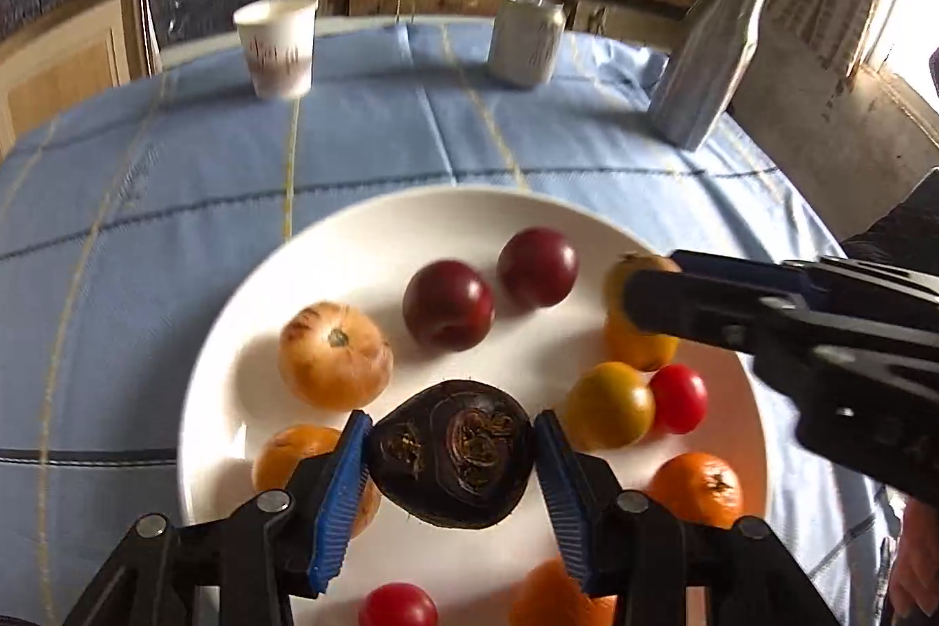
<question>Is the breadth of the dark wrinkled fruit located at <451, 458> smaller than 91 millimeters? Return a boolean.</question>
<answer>true</answer>
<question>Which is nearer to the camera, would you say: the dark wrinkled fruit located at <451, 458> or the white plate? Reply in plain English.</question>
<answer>The dark wrinkled fruit, it seems.</answer>
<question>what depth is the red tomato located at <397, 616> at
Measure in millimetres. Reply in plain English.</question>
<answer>That's 111 millimeters.</answer>
